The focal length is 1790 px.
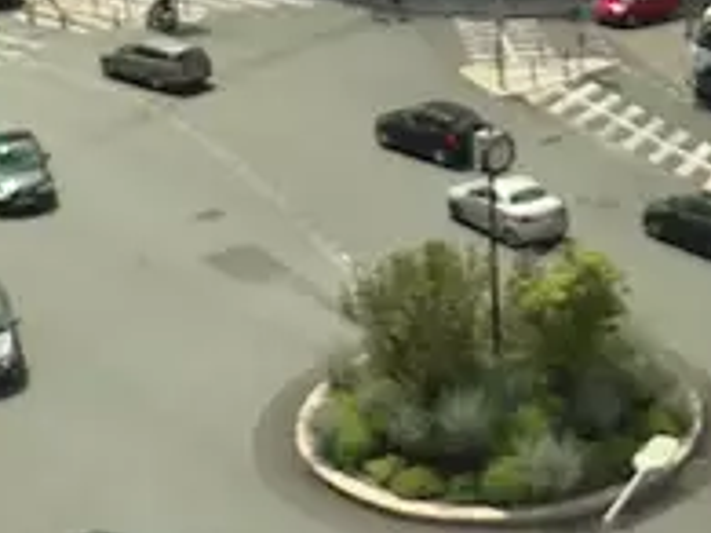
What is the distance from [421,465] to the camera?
3043 cm

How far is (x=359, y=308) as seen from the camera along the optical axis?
31.9 meters

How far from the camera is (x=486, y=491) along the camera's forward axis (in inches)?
1155

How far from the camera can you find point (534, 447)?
29.5 m

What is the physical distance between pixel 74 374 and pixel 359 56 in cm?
2321

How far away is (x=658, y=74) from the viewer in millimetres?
54181

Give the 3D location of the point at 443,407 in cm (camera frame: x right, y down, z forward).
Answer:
(149, 237, 3056)

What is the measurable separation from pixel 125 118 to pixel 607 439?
24678mm

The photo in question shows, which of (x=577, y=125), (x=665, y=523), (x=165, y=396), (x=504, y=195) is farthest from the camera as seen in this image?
(x=577, y=125)

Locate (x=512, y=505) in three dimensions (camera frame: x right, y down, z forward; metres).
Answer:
(2.55, 3.89, 29.28)

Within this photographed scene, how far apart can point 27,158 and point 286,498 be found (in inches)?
690

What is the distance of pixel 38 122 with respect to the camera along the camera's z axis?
169 feet

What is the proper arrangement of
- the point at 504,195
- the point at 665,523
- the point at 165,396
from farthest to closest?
the point at 504,195
the point at 165,396
the point at 665,523

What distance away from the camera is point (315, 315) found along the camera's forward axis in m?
37.7

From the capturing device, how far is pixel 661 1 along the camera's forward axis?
59.6 metres

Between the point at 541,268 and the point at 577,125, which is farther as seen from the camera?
the point at 577,125

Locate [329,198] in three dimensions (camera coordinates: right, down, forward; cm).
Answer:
(-59, -165, 4431)

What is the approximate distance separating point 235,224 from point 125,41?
1774 cm

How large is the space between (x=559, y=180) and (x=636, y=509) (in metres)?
16.9

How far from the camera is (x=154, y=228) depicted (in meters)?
43.1

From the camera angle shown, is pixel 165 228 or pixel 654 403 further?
pixel 165 228

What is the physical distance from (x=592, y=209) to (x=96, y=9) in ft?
86.5
